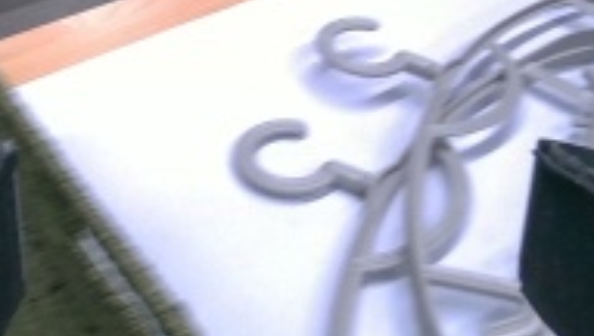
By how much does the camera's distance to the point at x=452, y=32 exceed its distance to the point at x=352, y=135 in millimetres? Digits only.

96

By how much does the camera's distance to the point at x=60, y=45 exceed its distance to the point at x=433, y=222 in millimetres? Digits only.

131

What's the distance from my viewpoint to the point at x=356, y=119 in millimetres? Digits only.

440

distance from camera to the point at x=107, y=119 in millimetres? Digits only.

422

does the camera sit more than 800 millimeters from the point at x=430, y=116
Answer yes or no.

no

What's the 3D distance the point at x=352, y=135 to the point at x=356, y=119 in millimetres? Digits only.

16

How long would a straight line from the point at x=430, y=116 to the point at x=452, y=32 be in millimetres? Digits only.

136

